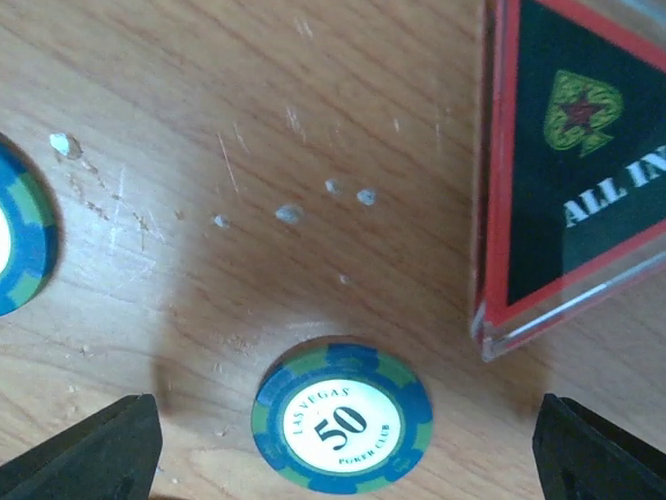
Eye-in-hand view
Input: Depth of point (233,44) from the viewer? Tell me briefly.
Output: Maybe 7.5 cm.
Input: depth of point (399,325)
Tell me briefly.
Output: Depth: 9.2 cm.
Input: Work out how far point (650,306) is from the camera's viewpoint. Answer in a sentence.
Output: Its depth is about 8.8 cm.
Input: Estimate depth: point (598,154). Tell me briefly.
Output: Close to 7.4 cm.
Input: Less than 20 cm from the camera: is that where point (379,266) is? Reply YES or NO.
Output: YES.
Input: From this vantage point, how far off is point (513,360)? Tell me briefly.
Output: 9.4 cm.
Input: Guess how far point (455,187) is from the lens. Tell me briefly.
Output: 8.2 cm, roughly.
